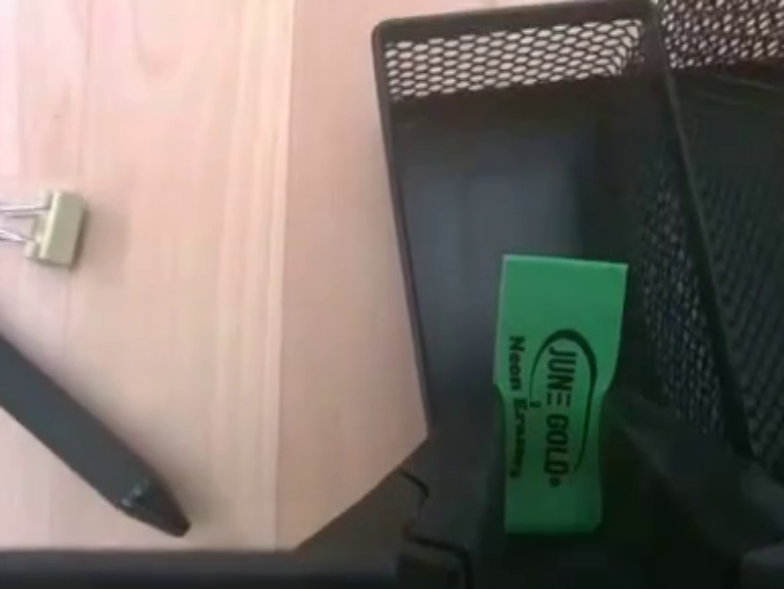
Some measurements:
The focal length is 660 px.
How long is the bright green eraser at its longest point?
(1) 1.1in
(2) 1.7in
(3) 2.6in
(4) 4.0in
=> (2) 1.7in
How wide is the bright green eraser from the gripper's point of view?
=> 0.6in
